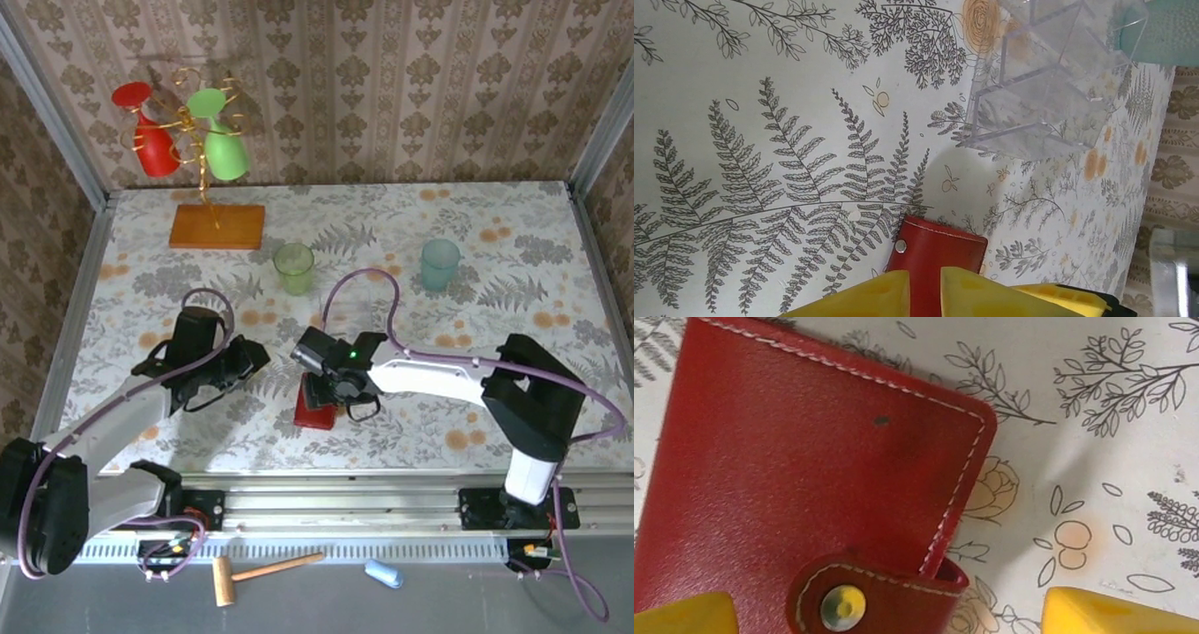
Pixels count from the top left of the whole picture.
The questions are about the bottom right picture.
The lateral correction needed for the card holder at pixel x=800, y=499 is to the left.
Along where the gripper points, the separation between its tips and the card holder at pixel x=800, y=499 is 0.016 m.
